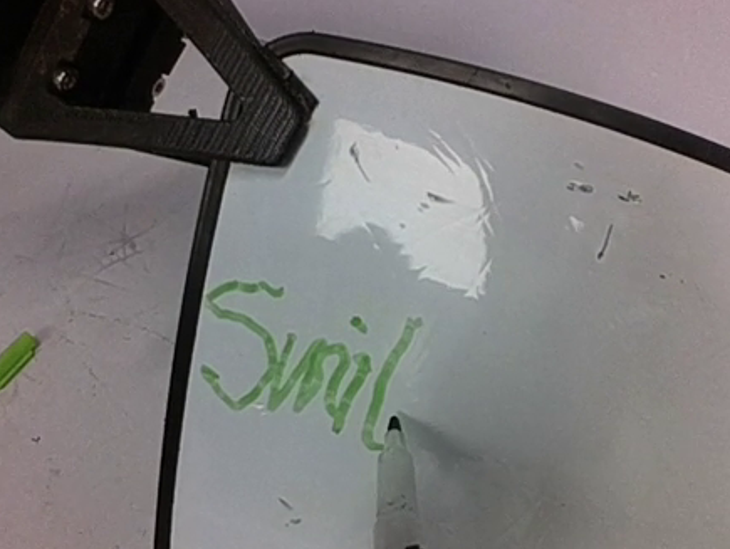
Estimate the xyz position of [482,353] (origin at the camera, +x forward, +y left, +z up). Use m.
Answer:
(0.130, -0.027, -0.018)

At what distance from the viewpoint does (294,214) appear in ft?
0.454

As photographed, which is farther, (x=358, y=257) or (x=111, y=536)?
(x=111, y=536)

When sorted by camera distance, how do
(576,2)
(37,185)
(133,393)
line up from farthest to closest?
(576,2)
(37,185)
(133,393)

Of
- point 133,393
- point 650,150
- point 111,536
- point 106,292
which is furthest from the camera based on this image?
point 106,292

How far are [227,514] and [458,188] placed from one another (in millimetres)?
110

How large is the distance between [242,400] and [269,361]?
0.014 m

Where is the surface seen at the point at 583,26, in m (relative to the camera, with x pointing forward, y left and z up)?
(0.527, -0.218, 0.258)

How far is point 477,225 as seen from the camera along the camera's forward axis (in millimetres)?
128

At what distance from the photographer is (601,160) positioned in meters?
0.118

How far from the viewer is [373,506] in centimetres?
14.2

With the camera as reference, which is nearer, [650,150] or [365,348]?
[650,150]

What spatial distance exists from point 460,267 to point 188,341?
7.5 centimetres

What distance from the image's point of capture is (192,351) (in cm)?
15.0

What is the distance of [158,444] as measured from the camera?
0.884 feet

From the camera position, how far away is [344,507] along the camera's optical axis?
0.144 m

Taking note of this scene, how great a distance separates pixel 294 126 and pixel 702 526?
0.144 meters

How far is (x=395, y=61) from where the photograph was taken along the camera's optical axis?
12.9cm

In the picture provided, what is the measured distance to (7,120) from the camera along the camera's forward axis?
0.132m

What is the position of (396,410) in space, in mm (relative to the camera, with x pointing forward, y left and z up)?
(137, -8, -33)

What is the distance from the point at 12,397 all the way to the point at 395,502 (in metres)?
0.270

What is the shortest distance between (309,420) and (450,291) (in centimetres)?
4.9

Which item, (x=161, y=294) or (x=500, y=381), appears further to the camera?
(x=161, y=294)
